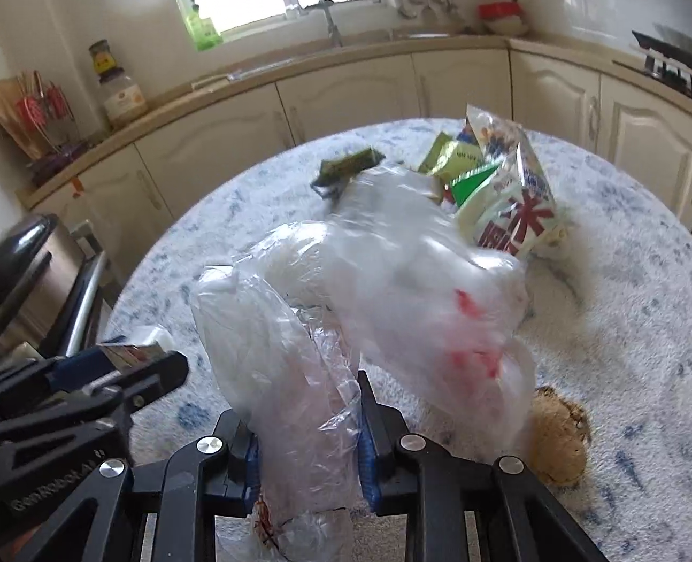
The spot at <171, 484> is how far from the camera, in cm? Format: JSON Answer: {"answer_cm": 5.5}
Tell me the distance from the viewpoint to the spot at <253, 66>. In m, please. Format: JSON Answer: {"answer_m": 1.145}
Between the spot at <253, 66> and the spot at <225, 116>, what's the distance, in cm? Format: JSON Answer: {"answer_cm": 57.2}
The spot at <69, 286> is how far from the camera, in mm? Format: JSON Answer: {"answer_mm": 576}
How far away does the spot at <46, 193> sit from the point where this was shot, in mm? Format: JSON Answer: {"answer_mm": 708}
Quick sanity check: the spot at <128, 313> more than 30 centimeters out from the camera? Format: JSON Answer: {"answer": false}
